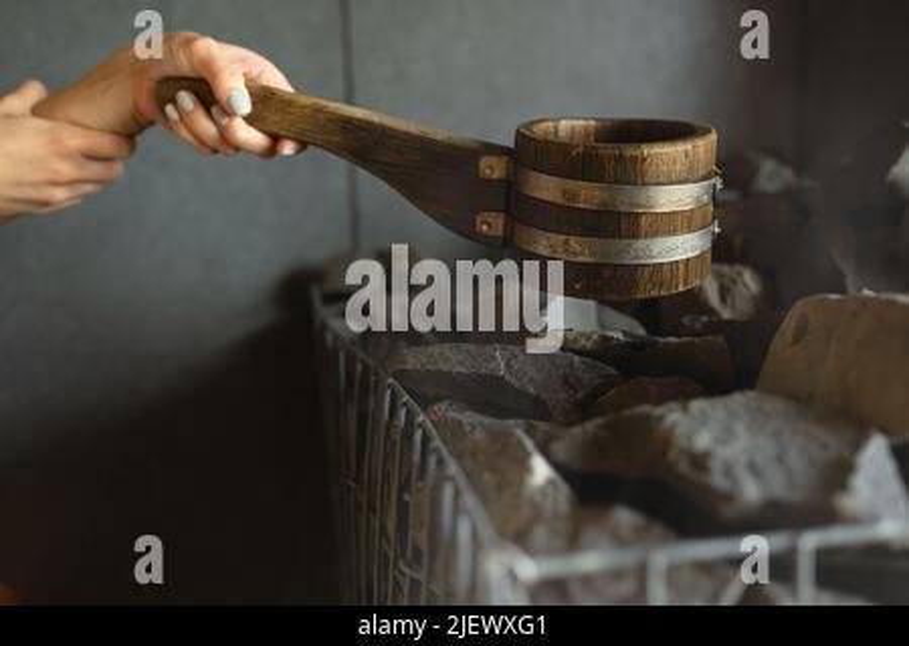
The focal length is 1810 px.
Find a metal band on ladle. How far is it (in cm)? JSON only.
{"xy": [613, 247], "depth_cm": 119.5}
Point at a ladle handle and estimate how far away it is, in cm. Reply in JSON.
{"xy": [386, 152], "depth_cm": 126.6}
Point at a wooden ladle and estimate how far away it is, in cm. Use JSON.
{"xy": [534, 184], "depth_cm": 120.5}
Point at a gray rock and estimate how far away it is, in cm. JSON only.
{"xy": [503, 380], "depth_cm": 123.2}
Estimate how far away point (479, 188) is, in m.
1.251
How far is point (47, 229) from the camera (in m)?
1.623
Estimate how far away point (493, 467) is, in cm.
106.2
